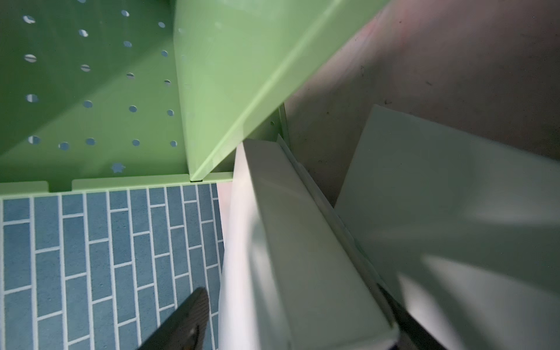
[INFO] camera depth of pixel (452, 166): 91 millimetres.
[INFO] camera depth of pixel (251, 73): 64 millimetres.
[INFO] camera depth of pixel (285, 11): 48 millimetres.
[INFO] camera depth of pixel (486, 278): 82 millimetres.
